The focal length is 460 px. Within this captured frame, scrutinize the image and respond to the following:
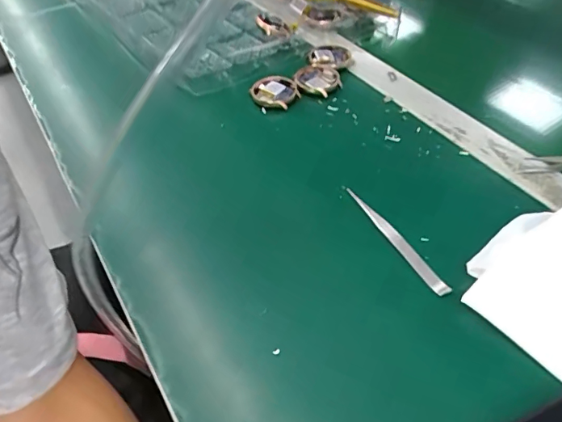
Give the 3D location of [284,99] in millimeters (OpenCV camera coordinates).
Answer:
(4, -114, 470)

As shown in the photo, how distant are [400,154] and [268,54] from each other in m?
0.209

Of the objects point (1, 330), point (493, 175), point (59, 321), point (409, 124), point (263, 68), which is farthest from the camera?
point (263, 68)

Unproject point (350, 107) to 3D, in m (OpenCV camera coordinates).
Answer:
(0.069, -0.103, 0.463)

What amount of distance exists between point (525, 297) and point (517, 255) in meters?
0.032

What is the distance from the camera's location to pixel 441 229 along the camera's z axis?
1.373 ft

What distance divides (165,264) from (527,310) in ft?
1.729

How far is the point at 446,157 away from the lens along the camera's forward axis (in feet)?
1.337

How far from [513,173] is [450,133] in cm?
6.8

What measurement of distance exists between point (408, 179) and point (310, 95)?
13.2 cm

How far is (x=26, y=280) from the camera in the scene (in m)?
0.285

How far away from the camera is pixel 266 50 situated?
53.5cm

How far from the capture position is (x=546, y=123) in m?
1.660

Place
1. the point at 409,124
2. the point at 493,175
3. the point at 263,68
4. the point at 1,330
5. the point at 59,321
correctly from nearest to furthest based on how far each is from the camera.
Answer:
the point at 1,330 → the point at 59,321 → the point at 493,175 → the point at 409,124 → the point at 263,68

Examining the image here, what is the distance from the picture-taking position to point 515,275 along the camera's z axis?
1.074 ft

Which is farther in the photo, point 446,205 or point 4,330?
point 446,205

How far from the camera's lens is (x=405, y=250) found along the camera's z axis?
328 millimetres

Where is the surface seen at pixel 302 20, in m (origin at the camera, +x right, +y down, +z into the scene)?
(0.027, -0.243, 0.591)

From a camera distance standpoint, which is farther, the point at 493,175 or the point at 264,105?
the point at 264,105

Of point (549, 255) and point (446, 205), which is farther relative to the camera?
point (446, 205)

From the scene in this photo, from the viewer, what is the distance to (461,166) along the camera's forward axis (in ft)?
1.325

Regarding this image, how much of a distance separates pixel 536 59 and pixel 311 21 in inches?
32.12

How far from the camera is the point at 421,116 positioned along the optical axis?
45.7cm
